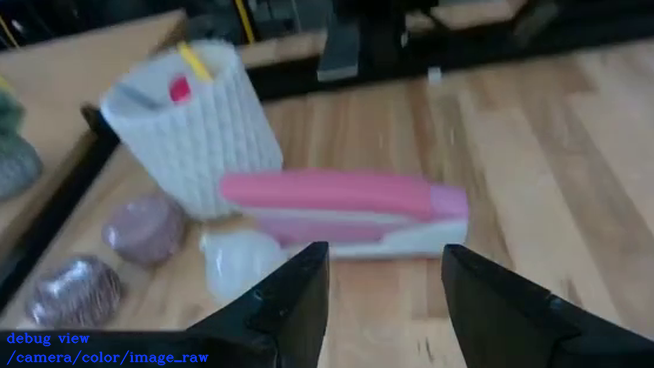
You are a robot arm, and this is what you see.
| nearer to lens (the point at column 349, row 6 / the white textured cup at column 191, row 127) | The white textured cup at column 191, row 127 |
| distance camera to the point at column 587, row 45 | 415 millimeters |
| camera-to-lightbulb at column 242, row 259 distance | 270 millimeters |
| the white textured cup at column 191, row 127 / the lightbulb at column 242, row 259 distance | 113 millimeters |
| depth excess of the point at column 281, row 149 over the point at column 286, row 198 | 163 millimeters |
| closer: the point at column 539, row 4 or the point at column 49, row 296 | The point at column 49, row 296 |
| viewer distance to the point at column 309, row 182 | 265 millimeters |
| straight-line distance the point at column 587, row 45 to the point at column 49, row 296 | 572 millimeters |
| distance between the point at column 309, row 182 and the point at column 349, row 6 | 244 millimeters |
